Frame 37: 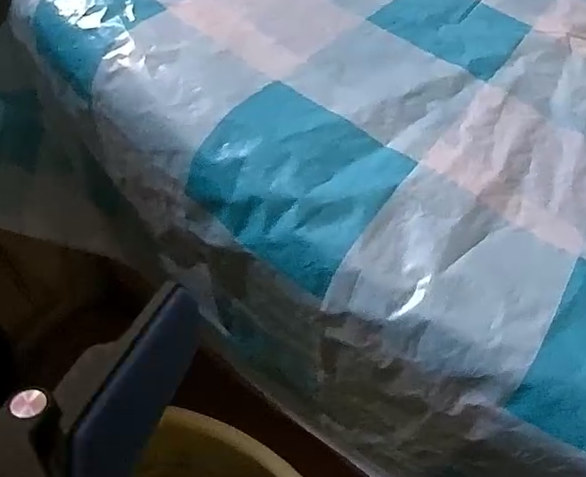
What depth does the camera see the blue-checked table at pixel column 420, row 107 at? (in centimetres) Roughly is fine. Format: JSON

{"result_cm": 17}

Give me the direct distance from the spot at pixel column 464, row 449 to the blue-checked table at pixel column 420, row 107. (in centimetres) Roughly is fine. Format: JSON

{"result_cm": 11}

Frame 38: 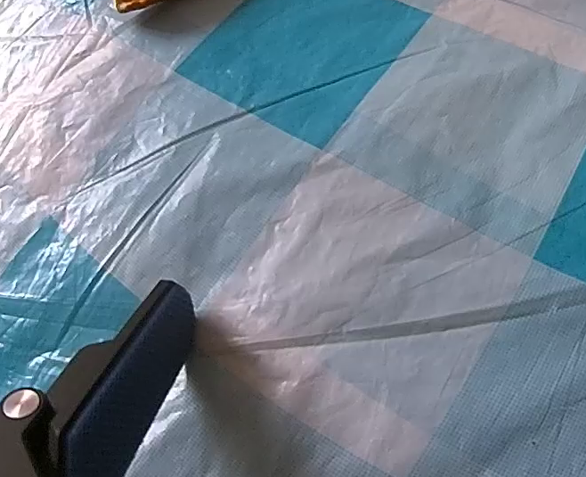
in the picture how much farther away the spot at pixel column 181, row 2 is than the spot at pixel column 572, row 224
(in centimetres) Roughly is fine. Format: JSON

{"result_cm": 5}

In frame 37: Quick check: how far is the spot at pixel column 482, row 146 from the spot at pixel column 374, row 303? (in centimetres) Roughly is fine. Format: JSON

{"result_cm": 7}

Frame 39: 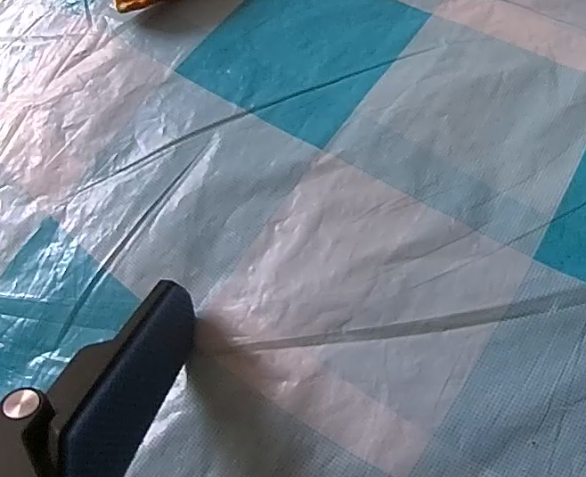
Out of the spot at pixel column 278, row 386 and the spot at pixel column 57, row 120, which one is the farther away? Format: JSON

{"result": "spot at pixel column 57, row 120"}

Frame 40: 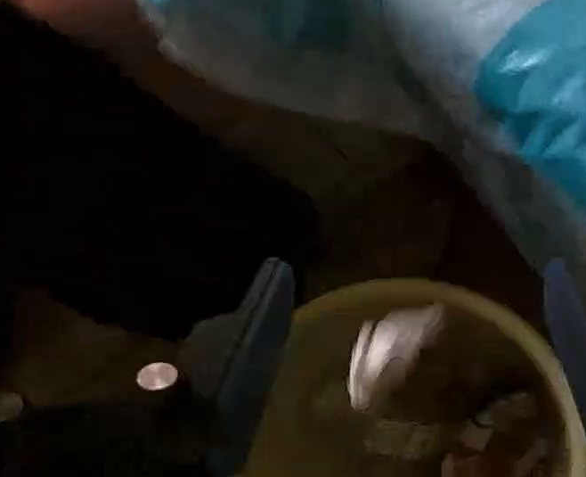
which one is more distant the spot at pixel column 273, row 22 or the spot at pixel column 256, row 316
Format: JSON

{"result": "spot at pixel column 273, row 22"}

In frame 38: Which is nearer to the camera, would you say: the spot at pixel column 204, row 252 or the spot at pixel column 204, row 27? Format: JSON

{"result": "spot at pixel column 204, row 252"}

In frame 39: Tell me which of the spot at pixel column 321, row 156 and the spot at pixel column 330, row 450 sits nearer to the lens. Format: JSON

{"result": "spot at pixel column 330, row 450"}

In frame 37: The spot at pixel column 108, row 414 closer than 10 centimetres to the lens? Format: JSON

{"result": true}

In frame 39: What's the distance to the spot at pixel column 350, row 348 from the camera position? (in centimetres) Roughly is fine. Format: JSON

{"result_cm": 11}

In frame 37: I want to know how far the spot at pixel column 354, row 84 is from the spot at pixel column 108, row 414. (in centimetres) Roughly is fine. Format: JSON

{"result_cm": 13}

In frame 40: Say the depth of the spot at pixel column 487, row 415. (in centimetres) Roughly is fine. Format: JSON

{"result_cm": 45}

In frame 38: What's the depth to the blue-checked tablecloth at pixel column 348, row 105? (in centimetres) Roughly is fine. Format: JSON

{"result_cm": 13}

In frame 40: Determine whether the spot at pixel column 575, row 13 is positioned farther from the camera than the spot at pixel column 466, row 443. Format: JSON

{"result": false}

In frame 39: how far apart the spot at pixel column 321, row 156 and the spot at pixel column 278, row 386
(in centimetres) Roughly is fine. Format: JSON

{"result_cm": 5}

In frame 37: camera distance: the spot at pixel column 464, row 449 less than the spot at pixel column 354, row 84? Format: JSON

{"result": true}

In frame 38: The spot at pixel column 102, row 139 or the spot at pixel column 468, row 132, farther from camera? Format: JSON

{"result": "spot at pixel column 102, row 139"}

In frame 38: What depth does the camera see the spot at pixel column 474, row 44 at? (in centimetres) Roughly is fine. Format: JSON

{"result_cm": 13}

